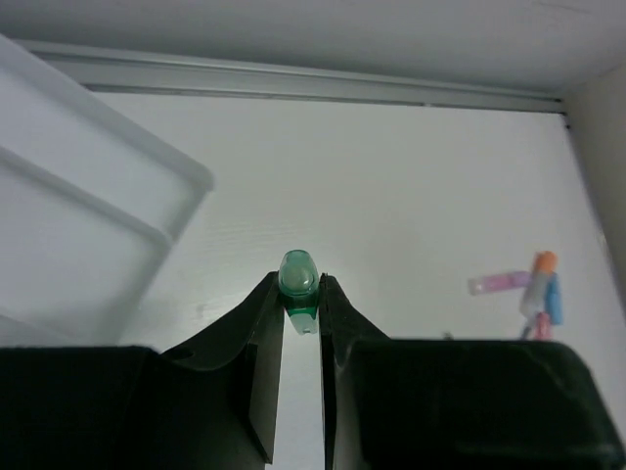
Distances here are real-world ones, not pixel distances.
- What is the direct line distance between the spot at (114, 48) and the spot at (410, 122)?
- roughly 37.4 cm
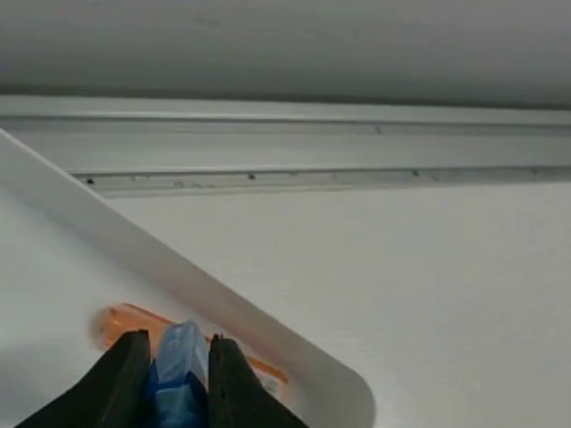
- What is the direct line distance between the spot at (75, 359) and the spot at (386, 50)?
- roughly 23.2 cm
